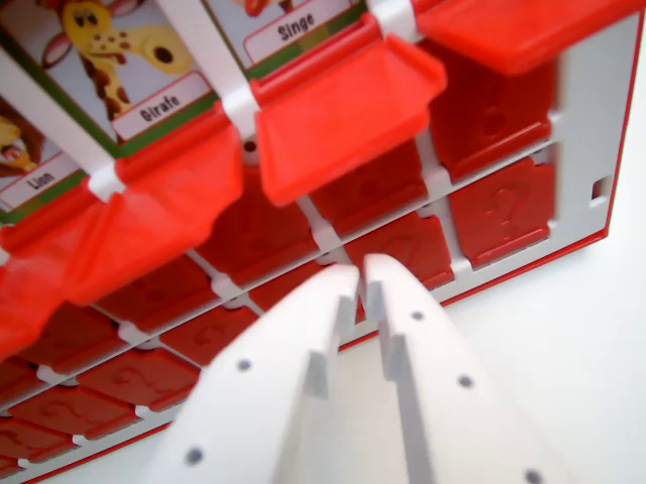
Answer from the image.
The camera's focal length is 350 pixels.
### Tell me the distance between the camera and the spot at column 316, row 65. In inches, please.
around 2.6 inches

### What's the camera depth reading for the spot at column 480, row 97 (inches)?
around 3.0 inches

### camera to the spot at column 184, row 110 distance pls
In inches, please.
around 2.8 inches

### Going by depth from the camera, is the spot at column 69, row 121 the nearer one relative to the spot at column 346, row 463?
yes

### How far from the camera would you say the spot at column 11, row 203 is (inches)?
around 3.0 inches

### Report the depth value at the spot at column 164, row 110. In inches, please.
around 2.8 inches

